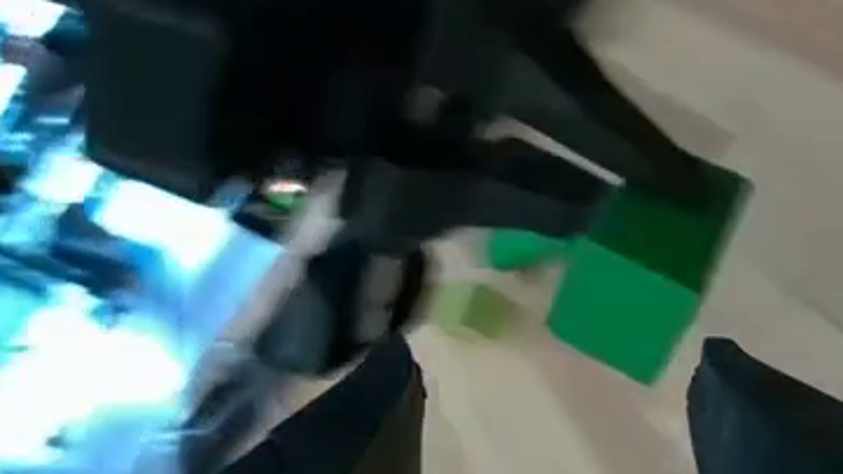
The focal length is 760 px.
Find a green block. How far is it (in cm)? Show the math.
Position in the image: (645, 255)
Edges: (591, 229), (706, 287)
Apparent size = √((706 - 591)² + (287 - 229)²) = 129 px
True size ≈ 2.8 cm
Distance = focal length · true size / apparent size = 760 · 2.8 / 129 = 16.5 cm
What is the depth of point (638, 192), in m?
0.185
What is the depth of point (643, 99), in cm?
47.7
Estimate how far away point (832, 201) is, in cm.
34.7
